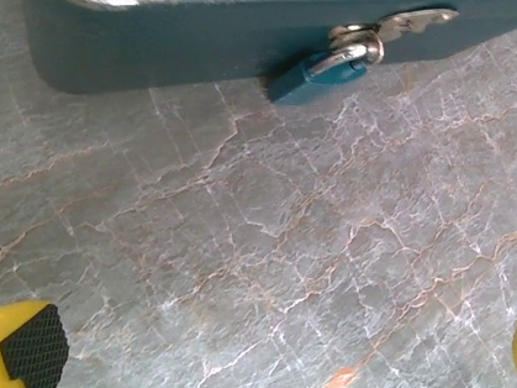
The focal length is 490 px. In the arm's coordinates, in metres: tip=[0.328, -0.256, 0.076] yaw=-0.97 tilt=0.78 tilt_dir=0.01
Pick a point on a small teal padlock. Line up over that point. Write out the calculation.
Small teal padlock: pixel (357, 46)
Where the gripper would land: (190, 291)
Gap right in the image: about 0.029 m
Gap up in the image: about 0.066 m
Image right, in the arm's axes = (cos(yaw), sin(yaw)) = (cos(-0.97), sin(-0.97)) = (0.565, -0.825)
Image up, in the arm's axes = (-sin(yaw), cos(yaw)) = (0.825, 0.565)
Move = gap right * image right + gap up * image up = 0.029 * (0.565, -0.825) + 0.066 * (0.825, 0.565) = (0.071, 0.013) m
New position = tip + move = (0.328, -0.256) + (0.071, 0.013) = (0.399, -0.243) m
Distance to move = sqrt(0.071^2 + 0.013^2) = 0.072 m
Lined up before moving (within 0.02 m)? 0.072 >= 0.02, so no
